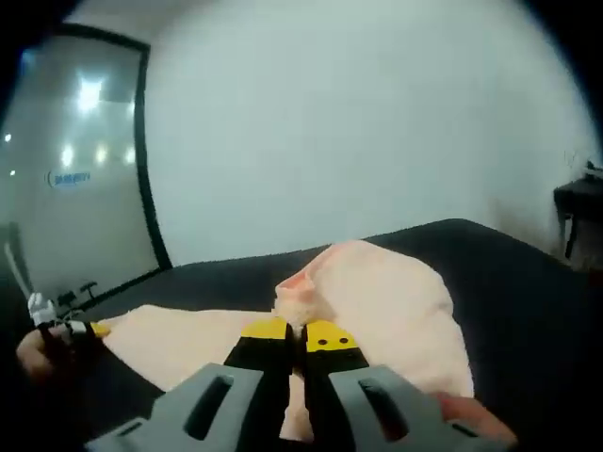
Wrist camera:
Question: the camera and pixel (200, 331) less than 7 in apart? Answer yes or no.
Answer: No.

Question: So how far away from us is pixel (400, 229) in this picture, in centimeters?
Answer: 55.9 cm.

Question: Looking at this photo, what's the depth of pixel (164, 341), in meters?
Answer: 0.219 m.

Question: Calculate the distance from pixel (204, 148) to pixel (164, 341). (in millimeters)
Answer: 689 mm.

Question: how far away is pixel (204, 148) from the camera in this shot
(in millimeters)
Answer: 678 mm.

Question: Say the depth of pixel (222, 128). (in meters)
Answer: 0.637 m.

